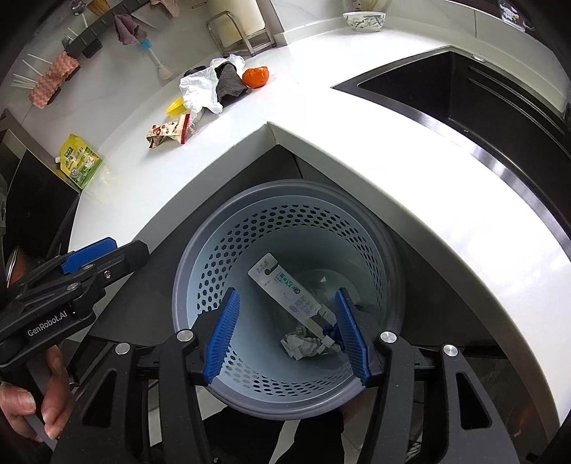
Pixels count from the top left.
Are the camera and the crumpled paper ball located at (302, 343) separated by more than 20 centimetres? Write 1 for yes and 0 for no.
1
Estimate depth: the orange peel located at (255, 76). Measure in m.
About 0.261 metres
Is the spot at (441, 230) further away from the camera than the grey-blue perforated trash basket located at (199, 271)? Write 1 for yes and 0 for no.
0
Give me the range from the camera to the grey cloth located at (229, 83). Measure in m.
About 0.265 metres
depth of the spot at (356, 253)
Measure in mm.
About 292 millimetres
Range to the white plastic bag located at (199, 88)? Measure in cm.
About 28.7 centimetres
